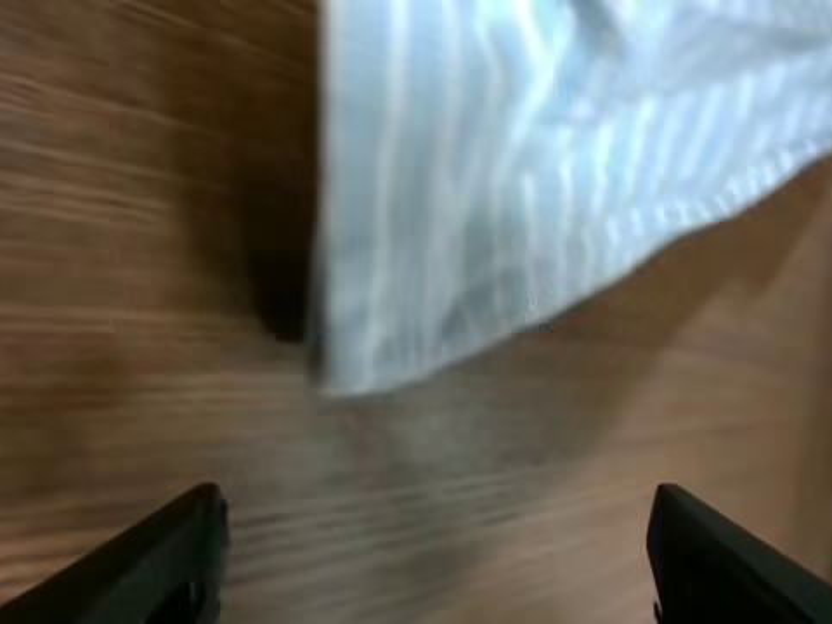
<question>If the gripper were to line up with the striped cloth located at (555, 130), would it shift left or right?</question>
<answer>right</answer>
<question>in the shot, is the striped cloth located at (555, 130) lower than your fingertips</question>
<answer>no</answer>
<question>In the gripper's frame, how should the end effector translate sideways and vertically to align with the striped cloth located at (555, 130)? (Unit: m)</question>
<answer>right 0.028 metres, up 0.052 metres</answer>
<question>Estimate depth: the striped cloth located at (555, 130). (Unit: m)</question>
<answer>0.135 metres</answer>
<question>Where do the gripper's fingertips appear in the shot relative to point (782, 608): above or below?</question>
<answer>above</answer>
